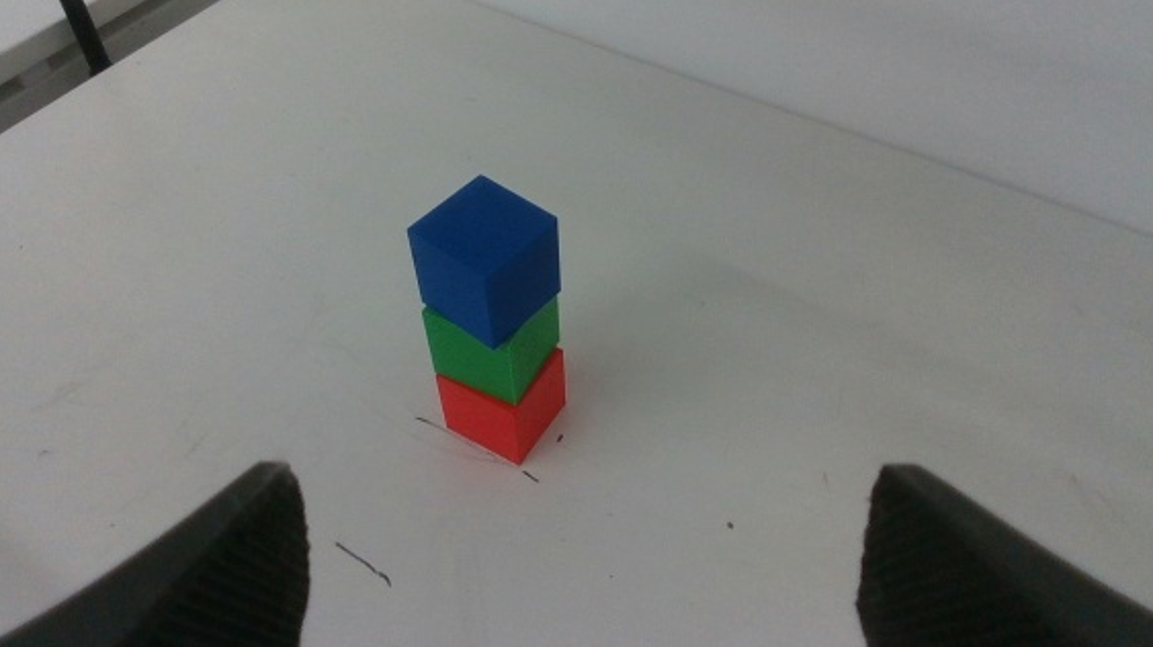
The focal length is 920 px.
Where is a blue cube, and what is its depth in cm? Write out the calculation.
Location: (486, 259)
Edges: (437, 207), (538, 308)
Apparent size = √((538 − 437)² + (308 − 207)²) = 143 px
Real size ≈ 6.9 cm
Depth = focal length × real size / apparent size = 920 × 6.9 / 143 = 44.4 cm
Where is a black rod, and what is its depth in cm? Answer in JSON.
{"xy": [80, 19], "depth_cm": 79.2}
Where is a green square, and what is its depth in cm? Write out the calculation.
Location: (500, 369)
Edges: (433, 358), (550, 351)
Apparent size = √((550 − 433)² + (358 − 351)²) = 117 px
Real size ≈ 6.1 cm
Depth = focal length × real size / apparent size = 920 × 6.1 / 117 = 48.0 cm
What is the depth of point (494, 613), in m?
0.455
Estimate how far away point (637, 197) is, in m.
0.653
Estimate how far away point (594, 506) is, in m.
0.492
